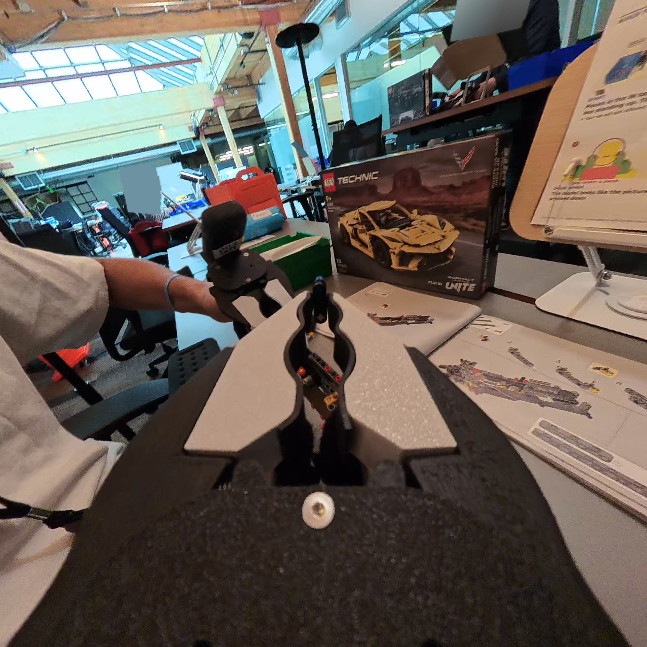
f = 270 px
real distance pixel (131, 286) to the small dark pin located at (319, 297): 44.7 centimetres
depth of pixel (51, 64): 439.1 centimetres
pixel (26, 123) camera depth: 465.1 centimetres
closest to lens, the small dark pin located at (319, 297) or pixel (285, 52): the small dark pin located at (319, 297)
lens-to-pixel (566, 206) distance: 37.0 centimetres
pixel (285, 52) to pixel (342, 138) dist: 509.2 centimetres
